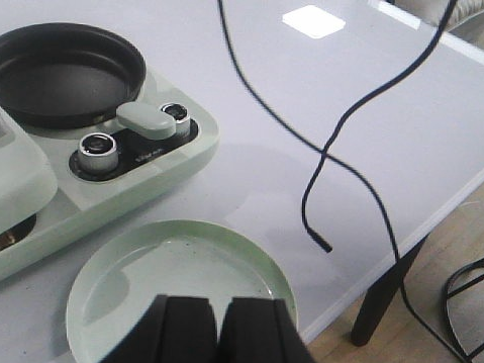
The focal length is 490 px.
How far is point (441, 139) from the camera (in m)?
0.62
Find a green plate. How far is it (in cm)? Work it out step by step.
Pixel: (176, 258)
Edge pixels: (67, 309), (273, 261)
Size in pixels = √((273 - 67)² + (309 - 261)²) = 212 px
Physical size ≈ 17.7 cm
Distance = focal length × physical size / size in pixels = 490 × 17.7 / 212 = 40.9 cm
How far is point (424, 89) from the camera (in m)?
0.69
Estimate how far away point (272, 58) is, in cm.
70.5
